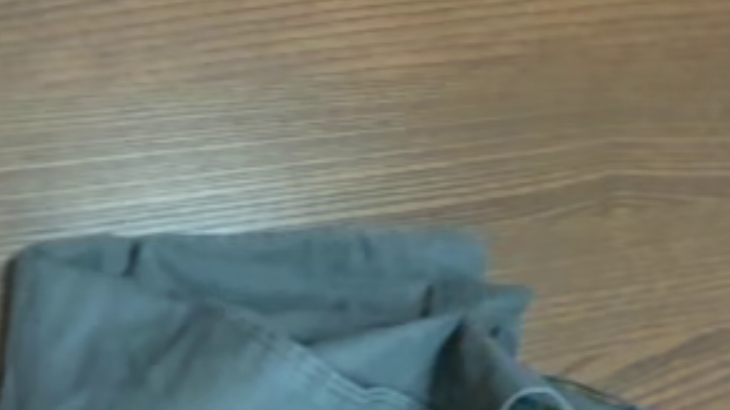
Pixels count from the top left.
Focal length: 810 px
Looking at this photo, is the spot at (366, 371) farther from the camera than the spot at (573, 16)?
No.

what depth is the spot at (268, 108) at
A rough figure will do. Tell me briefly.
The spot at (268, 108) sits about 43 centimeters away.

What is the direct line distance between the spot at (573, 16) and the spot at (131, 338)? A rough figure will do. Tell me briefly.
Roughly 34 centimeters in a straight line.

